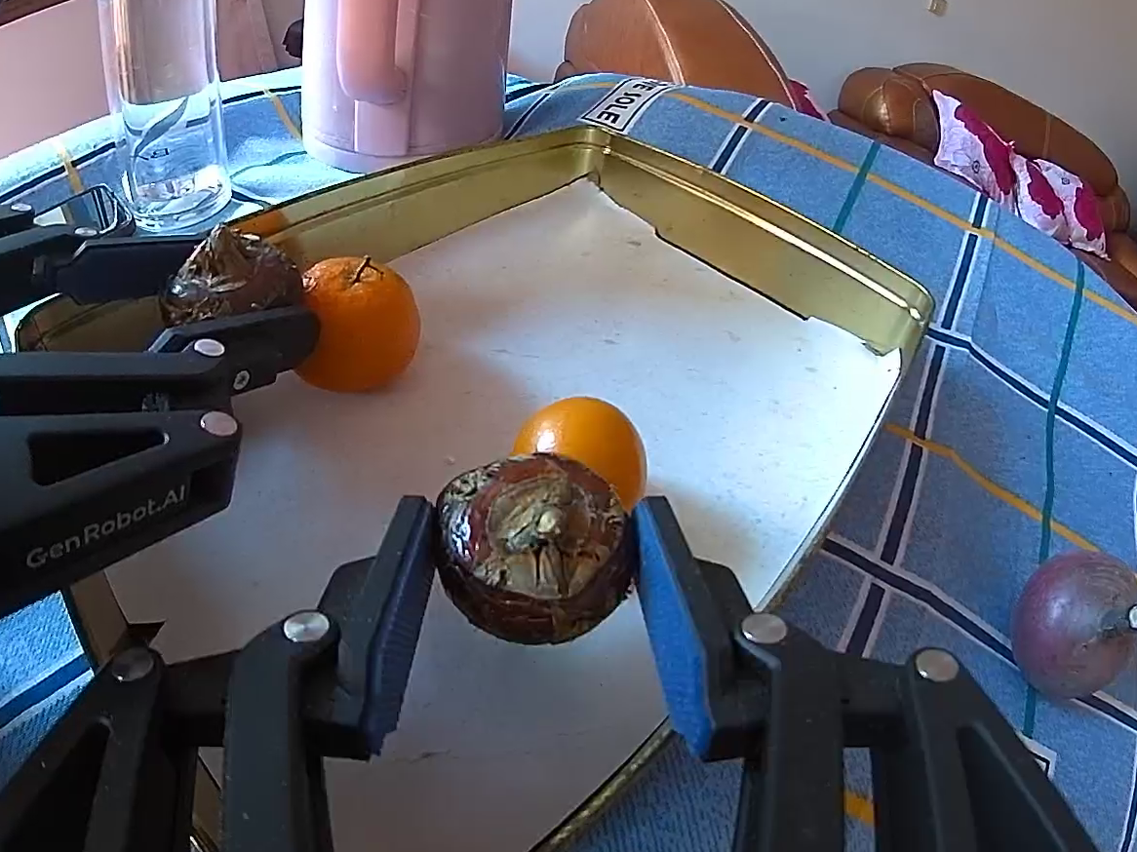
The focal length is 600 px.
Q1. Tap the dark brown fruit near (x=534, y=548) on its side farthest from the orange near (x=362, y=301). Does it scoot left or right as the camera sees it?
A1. Left.

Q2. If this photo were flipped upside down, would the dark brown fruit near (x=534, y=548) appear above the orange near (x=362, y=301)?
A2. Yes.

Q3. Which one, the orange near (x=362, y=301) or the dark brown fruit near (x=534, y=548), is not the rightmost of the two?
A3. The orange.

